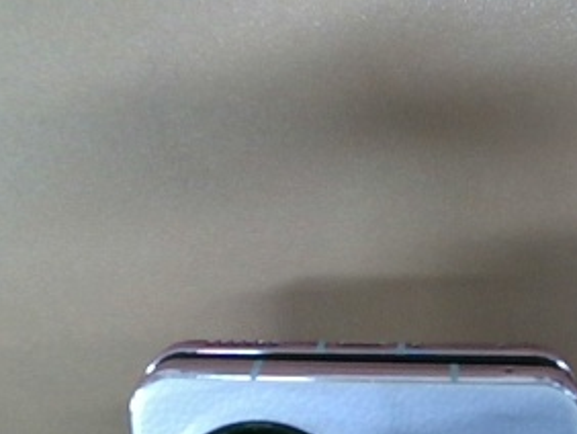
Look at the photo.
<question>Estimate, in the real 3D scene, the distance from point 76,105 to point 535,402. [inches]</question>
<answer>Roughly 4.9 inches.</answer>
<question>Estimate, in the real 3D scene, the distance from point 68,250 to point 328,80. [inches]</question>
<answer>Roughly 3.0 inches.</answer>
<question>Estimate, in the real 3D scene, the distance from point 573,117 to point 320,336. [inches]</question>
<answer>Roughly 3.1 inches.</answer>
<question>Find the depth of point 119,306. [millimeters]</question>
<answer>Roughly 200 millimeters.</answer>
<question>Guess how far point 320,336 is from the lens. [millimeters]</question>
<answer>Roughly 191 millimeters.</answer>
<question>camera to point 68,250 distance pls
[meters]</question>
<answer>Roughly 0.200 meters.</answer>
